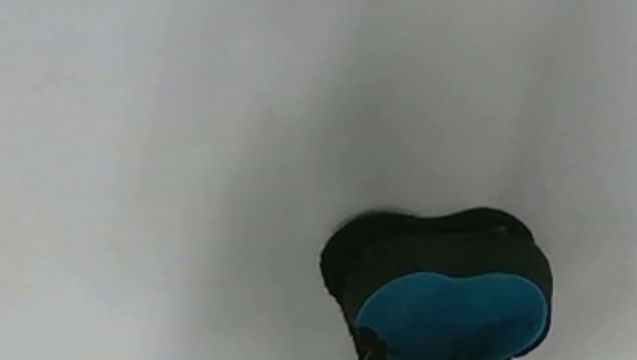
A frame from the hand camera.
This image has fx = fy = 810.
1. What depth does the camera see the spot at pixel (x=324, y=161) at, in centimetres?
13.4 centimeters
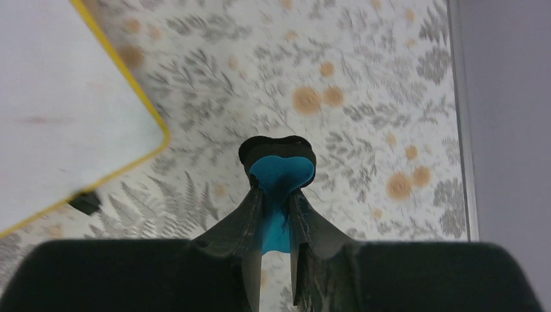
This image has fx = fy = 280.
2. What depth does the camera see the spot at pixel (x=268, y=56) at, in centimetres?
36.9 centimeters
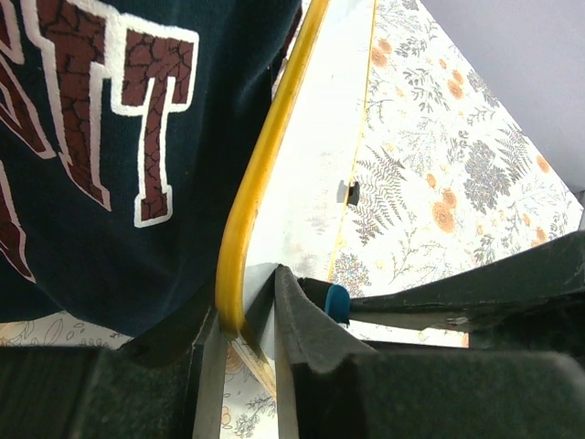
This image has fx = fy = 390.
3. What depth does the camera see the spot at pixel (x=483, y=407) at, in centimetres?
3.1 centimeters
